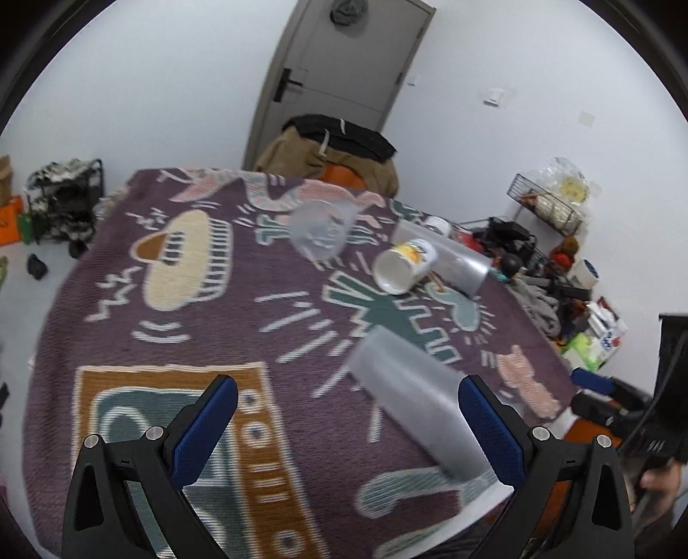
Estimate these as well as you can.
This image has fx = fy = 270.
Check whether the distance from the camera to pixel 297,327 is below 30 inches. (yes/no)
Yes
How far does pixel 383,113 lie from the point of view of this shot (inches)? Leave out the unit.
60.8
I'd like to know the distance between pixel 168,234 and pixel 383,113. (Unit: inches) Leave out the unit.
71.9
